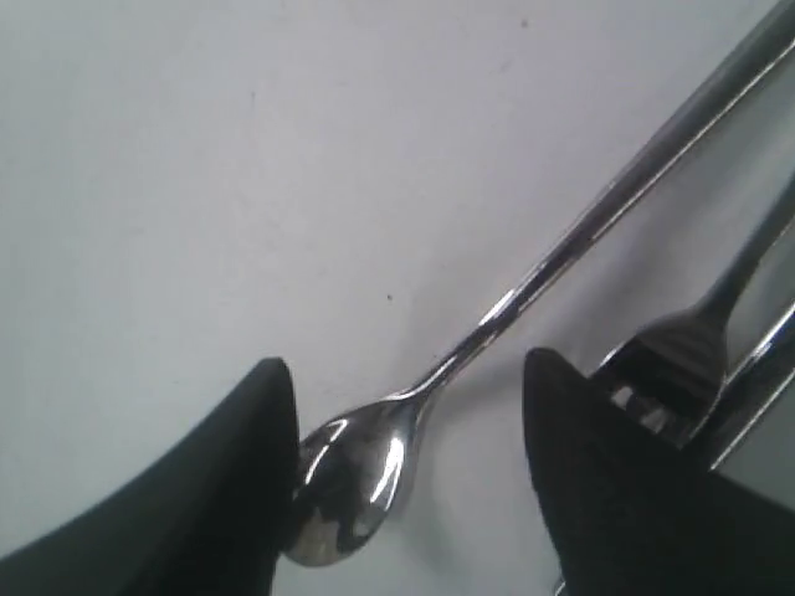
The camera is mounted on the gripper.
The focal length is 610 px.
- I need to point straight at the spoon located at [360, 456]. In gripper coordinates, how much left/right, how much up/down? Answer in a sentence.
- It's 0.8 cm left and 2.2 cm down.
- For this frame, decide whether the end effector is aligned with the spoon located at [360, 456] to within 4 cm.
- yes
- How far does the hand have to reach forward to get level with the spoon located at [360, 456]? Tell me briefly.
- 2.3 cm forward.
